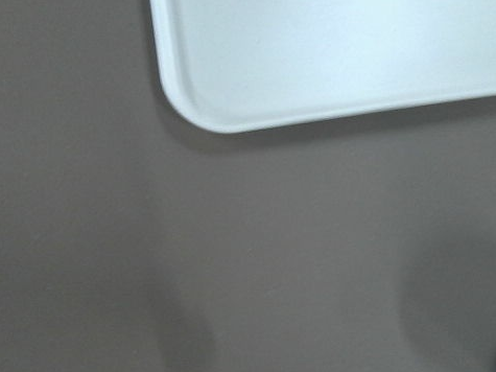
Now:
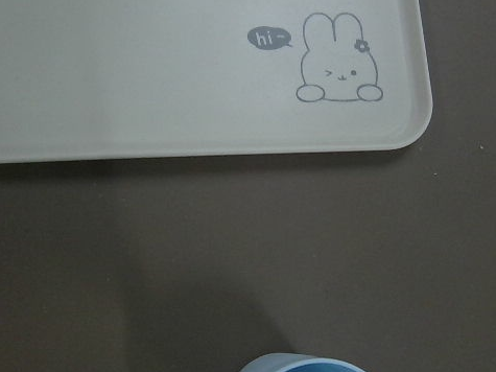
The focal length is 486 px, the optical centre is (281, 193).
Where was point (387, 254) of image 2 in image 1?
out of view
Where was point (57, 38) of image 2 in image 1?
out of view
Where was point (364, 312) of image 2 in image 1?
out of view
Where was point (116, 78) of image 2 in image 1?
[346, 31]
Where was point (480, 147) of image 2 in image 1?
out of view
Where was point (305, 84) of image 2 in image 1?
out of view
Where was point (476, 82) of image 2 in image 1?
out of view
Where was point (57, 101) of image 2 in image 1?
[295, 61]
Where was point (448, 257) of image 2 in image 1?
out of view
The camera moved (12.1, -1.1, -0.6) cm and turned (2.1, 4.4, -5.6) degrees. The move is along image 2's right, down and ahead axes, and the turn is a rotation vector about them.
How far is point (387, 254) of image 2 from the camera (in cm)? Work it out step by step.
Match in image 1: out of view, so can't triangulate
Estimated depth ≈ 30.8 cm
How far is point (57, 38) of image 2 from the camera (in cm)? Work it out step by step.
Match in image 1: out of view, so can't triangulate
Estimated depth ≈ 28.3 cm
